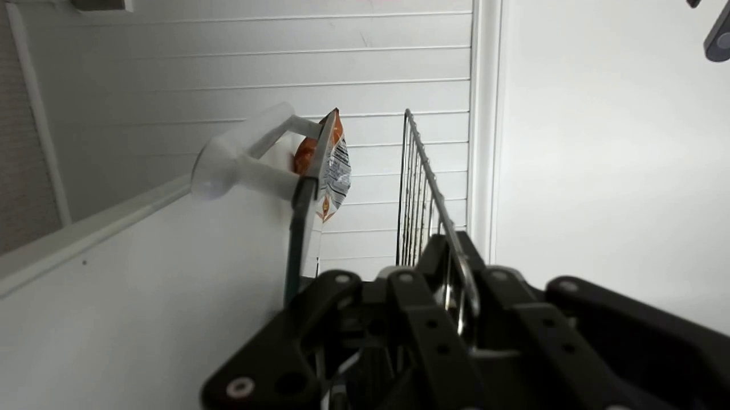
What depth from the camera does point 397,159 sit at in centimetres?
117.7

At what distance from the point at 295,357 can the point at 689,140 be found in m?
1.426

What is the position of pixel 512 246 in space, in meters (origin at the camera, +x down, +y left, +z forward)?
(0.113, -0.420, 1.216)

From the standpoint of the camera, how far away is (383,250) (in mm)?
1250

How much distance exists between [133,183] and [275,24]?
1.918ft

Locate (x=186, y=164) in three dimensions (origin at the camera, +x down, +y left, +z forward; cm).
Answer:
(-12.0, 50.1, 115.6)

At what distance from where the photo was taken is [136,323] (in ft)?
0.446

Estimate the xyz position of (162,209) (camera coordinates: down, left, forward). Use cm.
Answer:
(0.0, 7.6, 15.4)

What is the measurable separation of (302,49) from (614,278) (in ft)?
3.653

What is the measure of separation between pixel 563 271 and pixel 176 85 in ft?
3.946

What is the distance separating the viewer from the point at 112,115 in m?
1.106

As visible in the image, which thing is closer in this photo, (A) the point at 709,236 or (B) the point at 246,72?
(B) the point at 246,72

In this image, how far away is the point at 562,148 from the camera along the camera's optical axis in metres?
1.159

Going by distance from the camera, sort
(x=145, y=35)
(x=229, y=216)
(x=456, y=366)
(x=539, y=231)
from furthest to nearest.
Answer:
(x=539, y=231), (x=145, y=35), (x=229, y=216), (x=456, y=366)

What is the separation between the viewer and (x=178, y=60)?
1.075 metres

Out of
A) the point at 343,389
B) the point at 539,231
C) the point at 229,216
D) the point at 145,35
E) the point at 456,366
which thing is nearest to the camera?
the point at 456,366

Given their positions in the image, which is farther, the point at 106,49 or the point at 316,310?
the point at 106,49

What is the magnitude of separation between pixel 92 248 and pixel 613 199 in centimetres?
133.5

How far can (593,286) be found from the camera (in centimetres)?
11.8

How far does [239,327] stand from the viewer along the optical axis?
0.249 metres

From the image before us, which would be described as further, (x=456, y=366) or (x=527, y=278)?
(x=527, y=278)

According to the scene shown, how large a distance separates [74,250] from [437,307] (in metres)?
0.094

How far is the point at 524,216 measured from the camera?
119.9 centimetres
